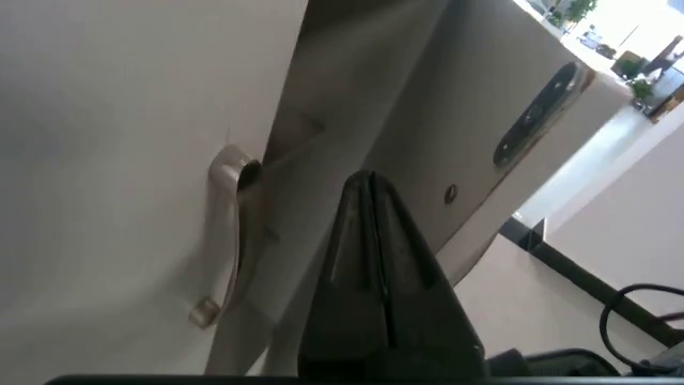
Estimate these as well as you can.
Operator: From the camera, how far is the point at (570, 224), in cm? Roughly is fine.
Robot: 123cm from the camera.
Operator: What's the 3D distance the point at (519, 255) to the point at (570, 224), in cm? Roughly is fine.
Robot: That's roughly 20cm.
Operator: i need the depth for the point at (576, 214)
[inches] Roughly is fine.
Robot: About 47in.
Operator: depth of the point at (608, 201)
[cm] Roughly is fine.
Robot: 113cm or so.
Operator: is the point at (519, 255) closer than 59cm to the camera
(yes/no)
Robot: No
